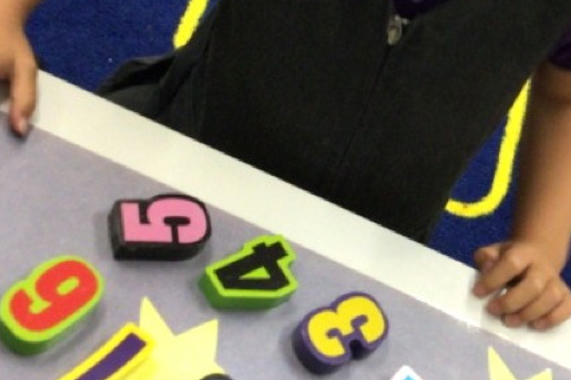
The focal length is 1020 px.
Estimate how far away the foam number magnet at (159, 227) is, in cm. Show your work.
Opposite edges: (108, 227), (211, 227)
Actual span ~ 4.7 cm
Span in the image = 211 - 108 = 103 px
Depth = focal length * actual span / span in the image = 1020 * 4.7 / 103 = 46.5 cm
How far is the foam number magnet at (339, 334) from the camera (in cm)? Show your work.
Opposite edges: (295, 355), (383, 310)
Actual span ~ 4.6 cm
Span in the image = sqrt((383 - 295)**2 + (355 - 310)**2) = 99 px
Depth = focal length * actual span / span in the image = 1020 * 4.6 / 99 = 47.4 cm
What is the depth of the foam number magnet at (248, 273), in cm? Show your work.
Opposite edges: (199, 280), (297, 280)
Actual span ~ 4.5 cm
Span in the image = 297 - 199 = 98 px
Depth = focal length * actual span / span in the image = 1020 * 4.5 / 98 = 46.8 cm
